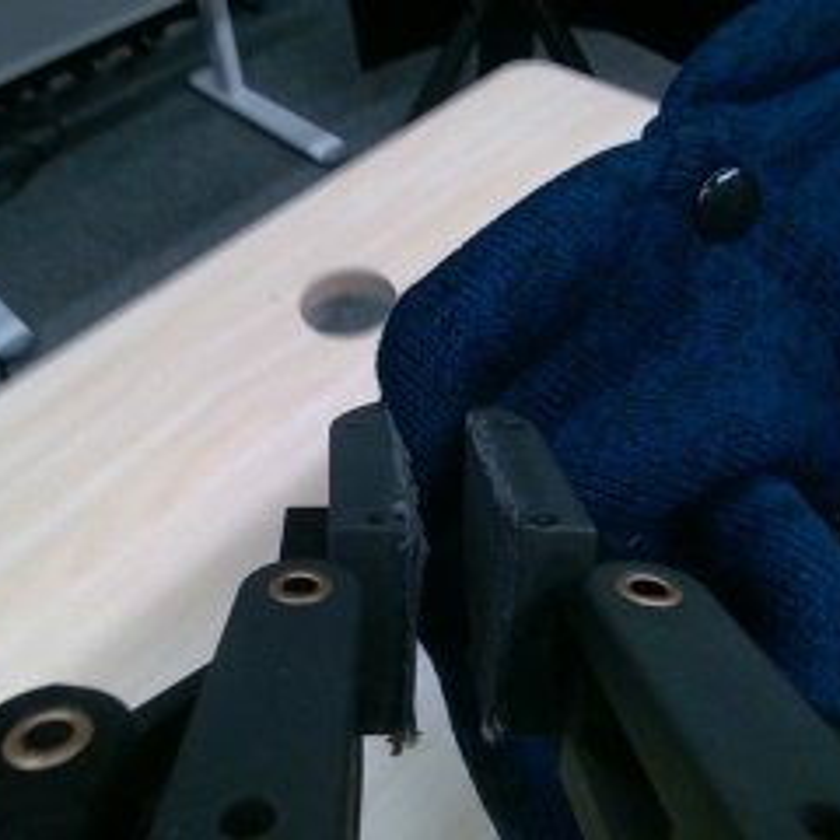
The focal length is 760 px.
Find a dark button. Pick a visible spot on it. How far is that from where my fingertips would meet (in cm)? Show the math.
Where the fingertips would meet: pixel (425, 470), depth ≈ 11.4 cm
Dark button: pixel (726, 201), depth ≈ 11.3 cm
Ahead = object depth - fingertip depth = 11.3 - 11.4 = -0.1 cm
Right of the fingertips ≈ 4.5 cm
Down from the fingertips ≈ -4.0 cm
Total distance = √(ahead² + right² + down²) = √((-0.1)² + 4.5² + (-4.0)²) = 6.0 cm
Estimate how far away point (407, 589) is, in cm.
7.8
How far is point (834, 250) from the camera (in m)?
0.120
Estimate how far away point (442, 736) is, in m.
0.254
